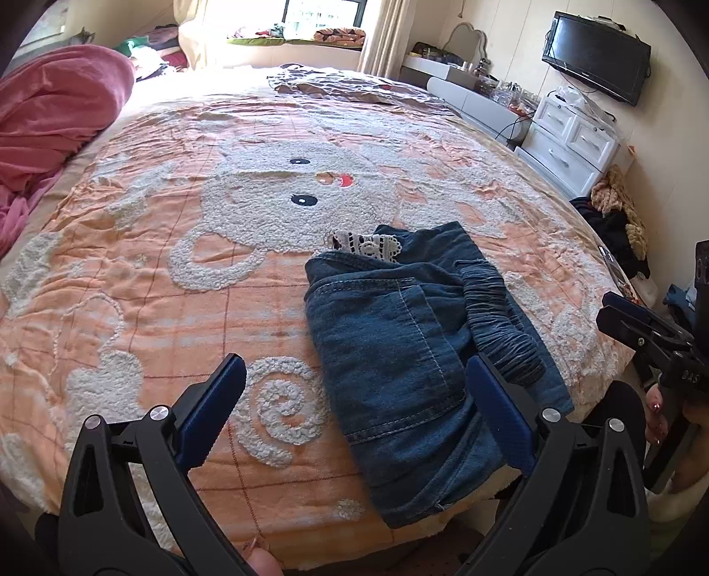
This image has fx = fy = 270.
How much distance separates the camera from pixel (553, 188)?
About 591 mm.

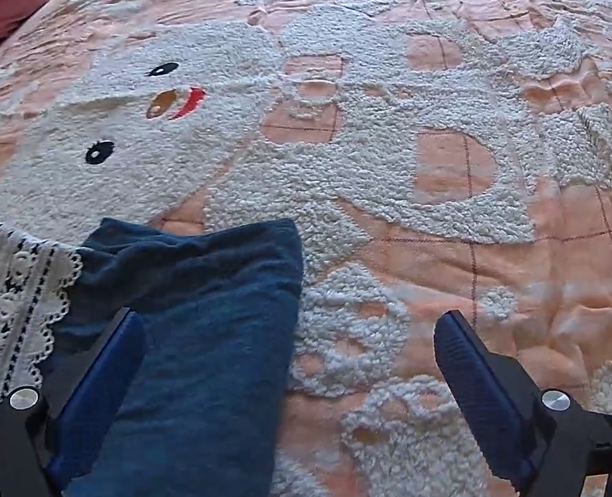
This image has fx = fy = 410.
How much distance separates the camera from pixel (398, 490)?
About 122 mm.

